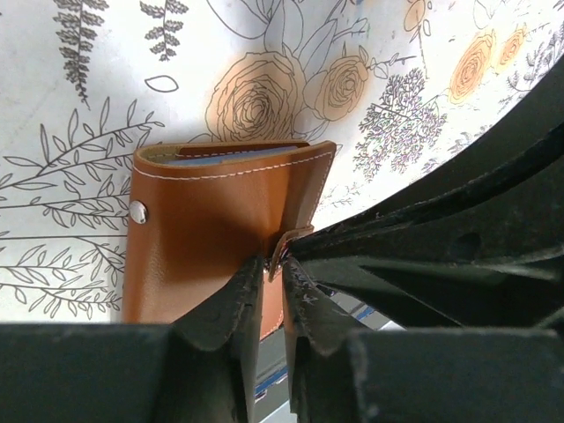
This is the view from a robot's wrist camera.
| the spot at pixel x=253, y=72 camera distance | 4.6 in |
| the snap stud located at x=137, y=210 camera distance | 4.1 in |
| the spot at pixel x=237, y=86 camera distance | 4.6 in |
| the spot at pixel x=238, y=341 camera distance | 2.7 in |
| the spot at pixel x=123, y=109 camera distance | 3.8 in |
